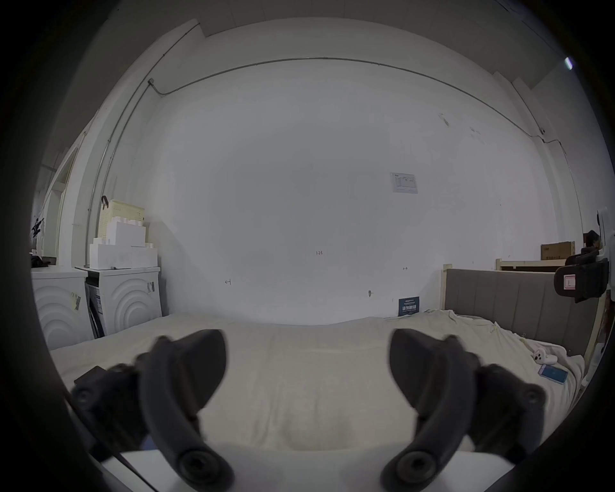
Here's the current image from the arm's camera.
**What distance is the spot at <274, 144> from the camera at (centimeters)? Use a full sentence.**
The distance from the camera to the spot at <274, 144> is 125 cm.

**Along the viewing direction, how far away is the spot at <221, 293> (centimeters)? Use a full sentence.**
Along the camera's viewing axis, the spot at <221, 293> is 119 cm out.

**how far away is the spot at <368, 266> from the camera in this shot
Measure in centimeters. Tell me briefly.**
The camera depth at the spot at <368, 266> is 118 cm.

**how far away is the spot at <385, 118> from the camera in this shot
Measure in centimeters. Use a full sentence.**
The distance from the camera to the spot at <385, 118> comes out to 124 cm.

